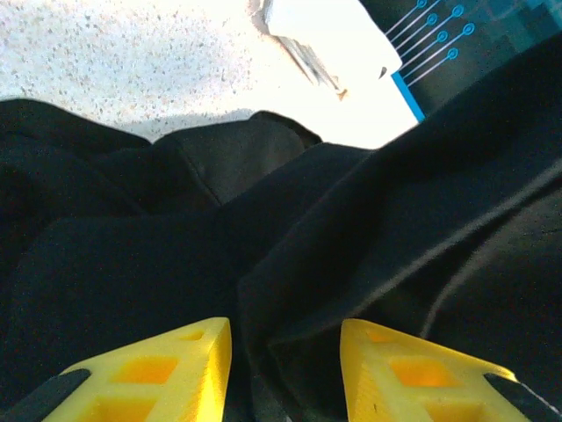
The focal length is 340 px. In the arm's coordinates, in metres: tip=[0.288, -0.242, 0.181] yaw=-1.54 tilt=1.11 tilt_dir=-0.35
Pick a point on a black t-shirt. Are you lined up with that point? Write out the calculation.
Black t-shirt: at (290, 255)
Going straight down, the gripper lands at: (285, 336)
Gap right in the picture ~ -0.008 m
Gap up in the picture ~ 0.018 m
Picture right, in the arm's axes = (cos(yaw), sin(yaw)) = (cos(-1.54), sin(-1.54)) = (0.031, -1.000)
Picture up, in the arm's axes = (-sin(yaw), cos(yaw)) = (1.000, 0.031)
Move = gap right * picture right + gap up * picture up = -0.008 * (0.031, -1.000) + 0.018 * (1.000, 0.031) = (0.018, 0.009) m
New position = tip + move = (0.288, -0.242) + (0.018, 0.009) = (0.306, -0.233) m
Distance to move = sqrt(0.018**2 + 0.009**2) = 0.02012 m
Lined up (within 0.02 m)? 0.02012 >= 0.02, so no
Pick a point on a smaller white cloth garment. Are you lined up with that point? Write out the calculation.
Smaller white cloth garment: at (325, 35)
Going straight down, the gripper lands at: (285, 336)
Gap right in the picture ~ 0.144 m
Gap up in the picture ~ 0.400 m
Picture right, in the arm's axes = (cos(yaw), sin(yaw)) = (cos(-1.54), sin(-1.54)) = (0.031, -1.000)
Picture up, in the arm's axes = (-sin(yaw), cos(yaw)) = (1.000, 0.031)
Move = gap right * picture right + gap up * picture up = 0.144 * (0.031, -1.000) + 0.400 * (1.000, 0.031) = (0.404, -0.132) m
New position = tip + move = (0.288, -0.242) + (0.404, -0.132) = (0.692, -0.374) m
Distance to move = sqrt(0.404**2 + (-0.132)**2) = 0.425 m
Lined up (within 0.02 m)? 0.425 >= 0.02, so no
